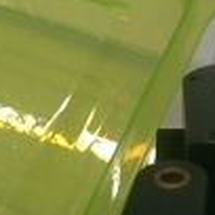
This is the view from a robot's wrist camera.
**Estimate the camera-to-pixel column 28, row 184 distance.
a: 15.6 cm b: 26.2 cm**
a: 15.6 cm

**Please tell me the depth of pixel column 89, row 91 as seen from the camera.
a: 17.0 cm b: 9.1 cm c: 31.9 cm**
a: 17.0 cm

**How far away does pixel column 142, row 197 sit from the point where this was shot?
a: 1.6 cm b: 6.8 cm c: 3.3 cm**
b: 6.8 cm

